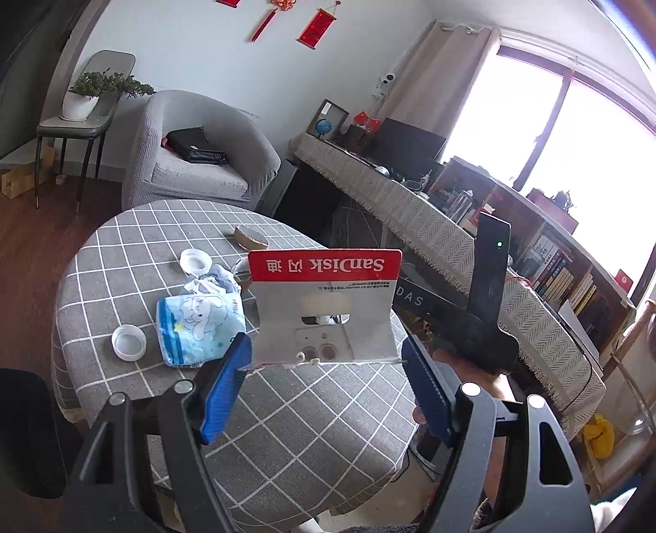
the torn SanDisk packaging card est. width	0.071 m
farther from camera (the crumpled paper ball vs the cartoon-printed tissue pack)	the crumpled paper ball
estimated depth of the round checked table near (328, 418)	0.204 m
